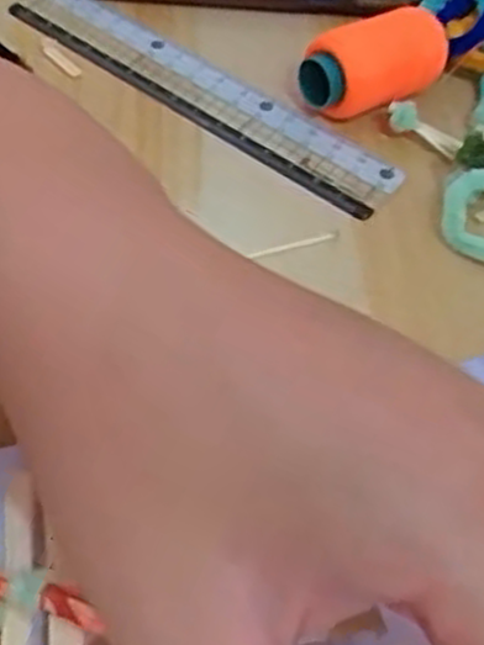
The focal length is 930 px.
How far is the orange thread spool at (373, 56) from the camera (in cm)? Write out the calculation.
Edge pixels: (298, 87), (448, 38)
Actual span ≈ 5.6 cm
Apparent span = √((448 - 298)² + (87 - 38)²) = 158 px
Depth = focal length · actual span / apparent span = 930 · 5.6 / 158 = 33.0 cm
